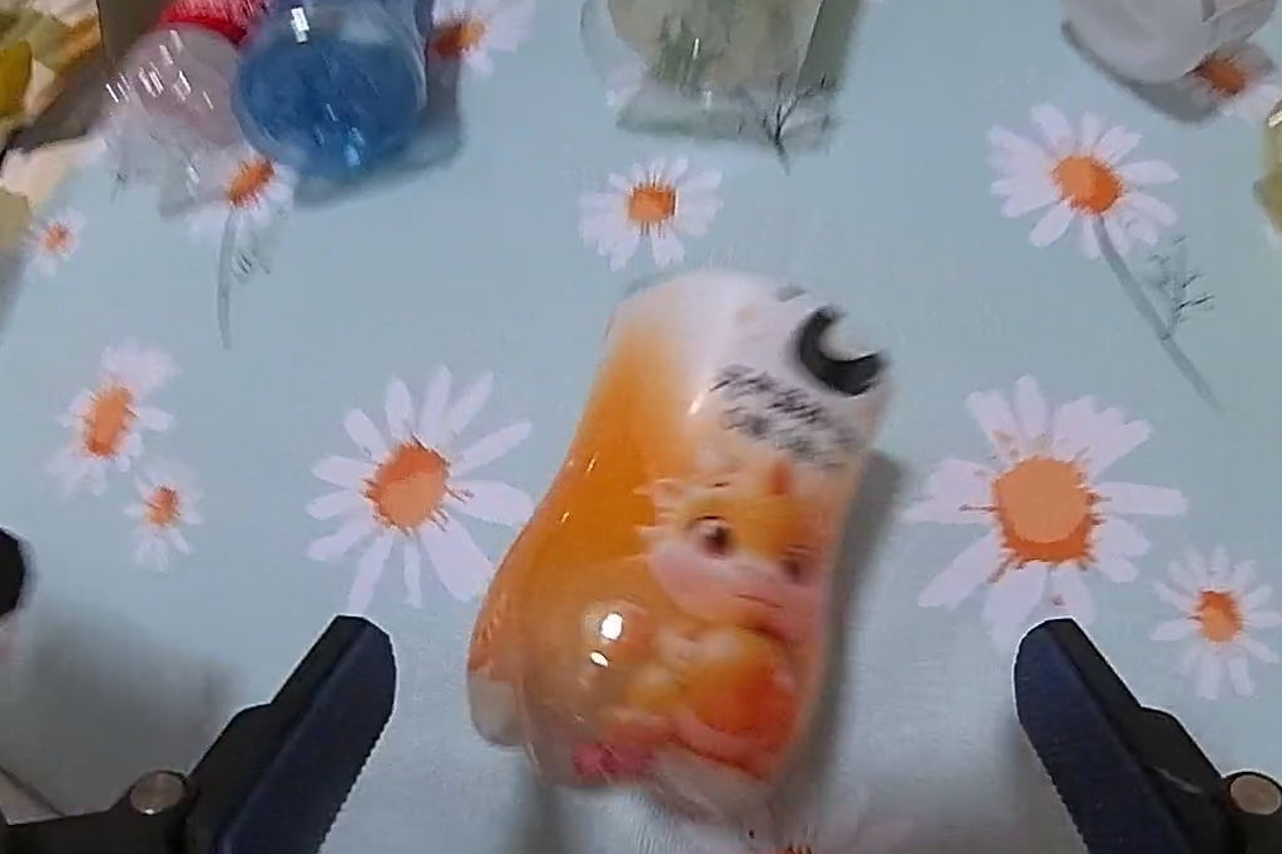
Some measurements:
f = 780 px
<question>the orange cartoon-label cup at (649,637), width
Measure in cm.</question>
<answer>5.1 centimetres.</answer>
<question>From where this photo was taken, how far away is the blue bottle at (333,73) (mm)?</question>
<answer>203 millimetres.</answer>
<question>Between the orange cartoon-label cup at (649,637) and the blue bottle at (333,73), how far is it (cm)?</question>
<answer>19.4 centimetres.</answer>
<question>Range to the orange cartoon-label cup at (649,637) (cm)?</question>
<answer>11.4 centimetres.</answer>
